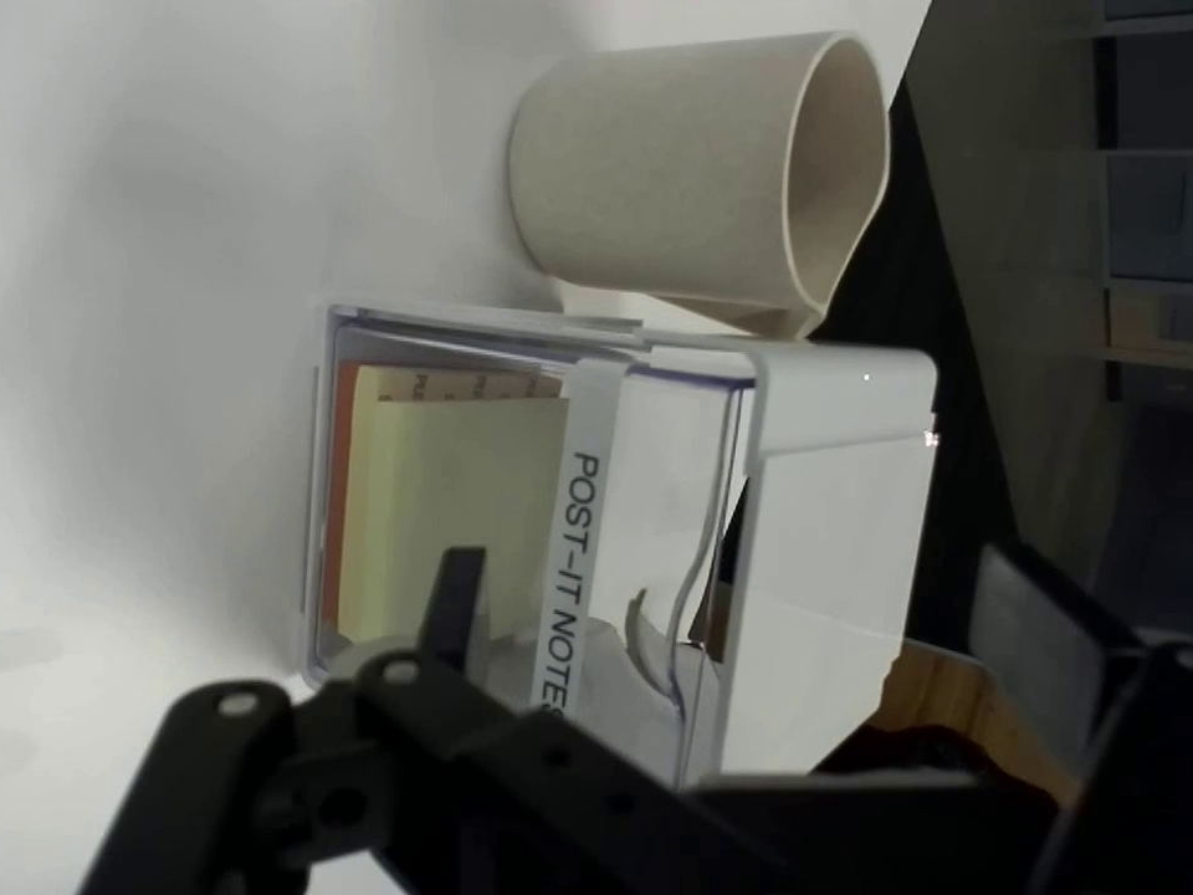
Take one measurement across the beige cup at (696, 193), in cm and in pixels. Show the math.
Real size ~ 12.4 cm
Edges: (511, 206), (886, 181)
Size in pixels = sqrt((886 - 511)**2 + (206 - 181)**2) = 376 px
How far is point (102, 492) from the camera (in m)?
0.217
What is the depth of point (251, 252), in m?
0.236
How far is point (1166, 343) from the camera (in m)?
4.857
